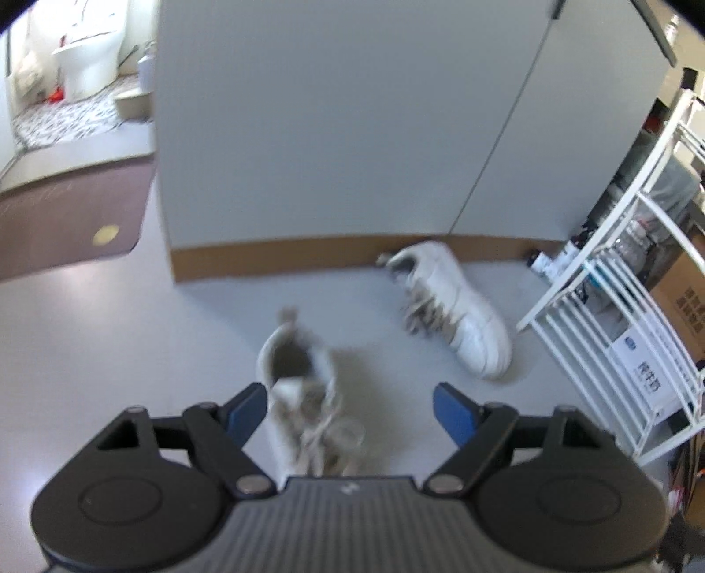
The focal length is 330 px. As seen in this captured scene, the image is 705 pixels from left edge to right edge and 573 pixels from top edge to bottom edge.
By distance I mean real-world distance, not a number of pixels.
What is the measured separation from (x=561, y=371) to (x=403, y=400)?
0.382m

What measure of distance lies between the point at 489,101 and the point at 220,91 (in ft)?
1.194

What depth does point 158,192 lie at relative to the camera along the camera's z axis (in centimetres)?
33.6

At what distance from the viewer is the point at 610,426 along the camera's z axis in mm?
507

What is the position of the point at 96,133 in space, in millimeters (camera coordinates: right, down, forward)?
(-948, -659, 801)

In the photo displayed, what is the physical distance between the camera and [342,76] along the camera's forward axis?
302 mm

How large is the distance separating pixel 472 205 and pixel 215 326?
0.485 meters

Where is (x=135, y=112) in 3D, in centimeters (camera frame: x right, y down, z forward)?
(-83.4, -76.8, 88.5)

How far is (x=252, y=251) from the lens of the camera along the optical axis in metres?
0.481

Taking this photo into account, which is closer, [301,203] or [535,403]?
[301,203]

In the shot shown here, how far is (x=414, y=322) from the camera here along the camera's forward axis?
1.711 feet

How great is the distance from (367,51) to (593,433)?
394 millimetres

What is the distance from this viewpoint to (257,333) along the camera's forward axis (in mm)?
467

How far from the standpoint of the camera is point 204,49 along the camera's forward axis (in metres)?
0.225

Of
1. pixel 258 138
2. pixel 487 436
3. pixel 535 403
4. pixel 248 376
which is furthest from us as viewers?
pixel 535 403

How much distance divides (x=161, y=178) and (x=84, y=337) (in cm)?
27.7

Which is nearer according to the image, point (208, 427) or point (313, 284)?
point (208, 427)

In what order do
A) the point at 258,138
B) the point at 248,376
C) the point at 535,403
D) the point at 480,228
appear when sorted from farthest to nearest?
the point at 480,228 → the point at 535,403 → the point at 248,376 → the point at 258,138

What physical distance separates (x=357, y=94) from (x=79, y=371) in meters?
0.530

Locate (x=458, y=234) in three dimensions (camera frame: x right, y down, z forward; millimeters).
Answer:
(214, -149, 608)

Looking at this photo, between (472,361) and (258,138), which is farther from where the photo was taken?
(472,361)

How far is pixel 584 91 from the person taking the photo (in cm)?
37.0

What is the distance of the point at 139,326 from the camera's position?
1.372 ft
